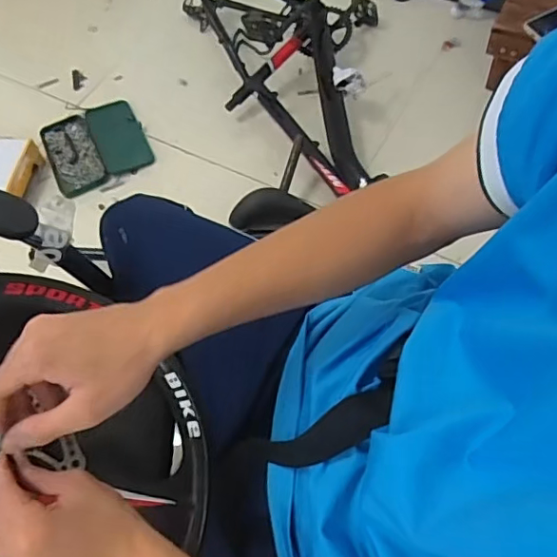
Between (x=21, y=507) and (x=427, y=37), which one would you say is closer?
(x=21, y=507)

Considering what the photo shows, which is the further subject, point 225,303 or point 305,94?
point 305,94

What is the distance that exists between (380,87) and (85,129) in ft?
2.501

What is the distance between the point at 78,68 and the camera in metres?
1.533

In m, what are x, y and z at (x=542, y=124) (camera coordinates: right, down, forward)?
(0.137, -0.080, 0.285)

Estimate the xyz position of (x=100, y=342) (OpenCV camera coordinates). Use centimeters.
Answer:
(-12.0, 4.3, 36.9)

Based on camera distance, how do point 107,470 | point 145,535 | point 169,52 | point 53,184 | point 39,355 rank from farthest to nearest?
1. point 169,52
2. point 53,184
3. point 107,470
4. point 145,535
5. point 39,355

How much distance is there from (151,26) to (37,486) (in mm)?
1489

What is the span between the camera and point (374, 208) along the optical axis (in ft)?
1.311

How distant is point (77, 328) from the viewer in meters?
0.371

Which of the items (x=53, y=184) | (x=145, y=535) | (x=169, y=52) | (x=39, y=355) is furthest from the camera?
(x=169, y=52)

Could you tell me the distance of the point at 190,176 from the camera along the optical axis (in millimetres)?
1328

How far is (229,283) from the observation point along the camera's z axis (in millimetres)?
397

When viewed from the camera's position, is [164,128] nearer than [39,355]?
No

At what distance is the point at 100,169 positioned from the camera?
1365 mm

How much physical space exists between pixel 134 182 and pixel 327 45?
0.580m

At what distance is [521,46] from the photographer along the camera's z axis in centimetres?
123.7

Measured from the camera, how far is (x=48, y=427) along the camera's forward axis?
1.167 ft

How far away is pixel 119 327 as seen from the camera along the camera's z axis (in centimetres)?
37.9

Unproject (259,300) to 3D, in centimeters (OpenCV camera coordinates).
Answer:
(-1.5, 1.7, 41.0)

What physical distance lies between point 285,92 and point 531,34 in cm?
61.4

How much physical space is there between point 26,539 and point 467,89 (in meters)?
1.380

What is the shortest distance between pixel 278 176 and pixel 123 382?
1001 mm
